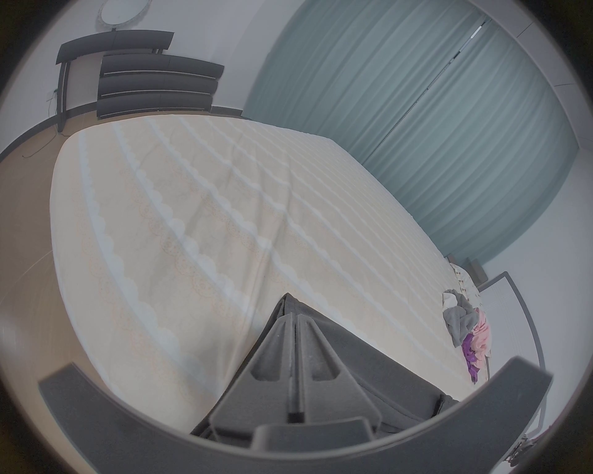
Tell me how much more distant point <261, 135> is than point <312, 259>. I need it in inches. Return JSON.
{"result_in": 8.3}
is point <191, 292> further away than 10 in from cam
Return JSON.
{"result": false}
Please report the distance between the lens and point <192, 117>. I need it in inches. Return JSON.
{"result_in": 12.5}
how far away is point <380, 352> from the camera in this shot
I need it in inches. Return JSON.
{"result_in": 7.5}
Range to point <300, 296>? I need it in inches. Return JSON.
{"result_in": 7.7}
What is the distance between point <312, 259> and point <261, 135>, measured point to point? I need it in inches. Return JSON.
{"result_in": 17.3}
